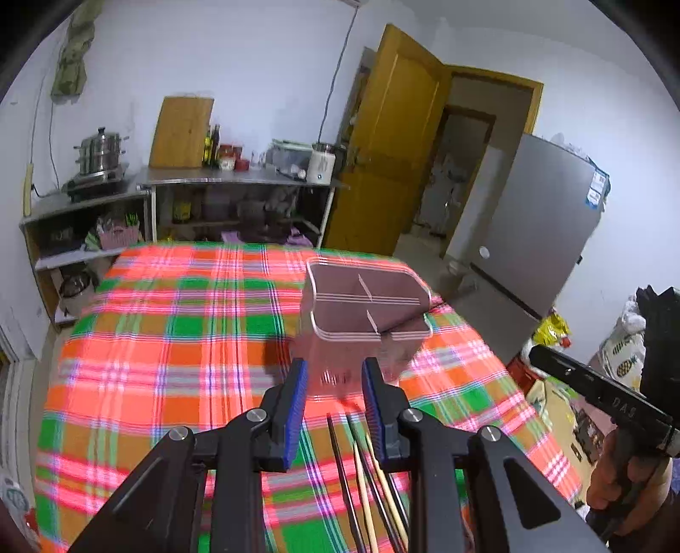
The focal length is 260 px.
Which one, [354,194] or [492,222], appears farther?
[354,194]

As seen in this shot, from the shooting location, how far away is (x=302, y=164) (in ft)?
4.772

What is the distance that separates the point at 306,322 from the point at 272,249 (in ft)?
1.251

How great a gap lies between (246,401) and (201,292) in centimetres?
21.6

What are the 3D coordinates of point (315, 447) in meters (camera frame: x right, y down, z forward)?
(-0.023, 0.164, 0.253)

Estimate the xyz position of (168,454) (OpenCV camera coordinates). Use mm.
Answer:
(-50, 46, 55)

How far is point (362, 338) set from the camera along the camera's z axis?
261mm

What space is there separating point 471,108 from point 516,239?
2557mm

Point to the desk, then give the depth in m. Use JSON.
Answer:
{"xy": [140, 340], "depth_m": 0.282}

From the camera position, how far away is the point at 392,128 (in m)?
1.518

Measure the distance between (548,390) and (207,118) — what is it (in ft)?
7.263

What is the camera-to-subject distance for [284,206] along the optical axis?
5.500 feet

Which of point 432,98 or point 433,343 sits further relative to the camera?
point 432,98

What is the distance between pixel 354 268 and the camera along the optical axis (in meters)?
0.323

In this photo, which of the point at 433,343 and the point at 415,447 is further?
the point at 433,343

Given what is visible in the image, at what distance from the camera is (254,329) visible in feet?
1.203

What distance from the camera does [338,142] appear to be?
1741 mm

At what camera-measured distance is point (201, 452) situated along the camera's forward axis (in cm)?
6.0
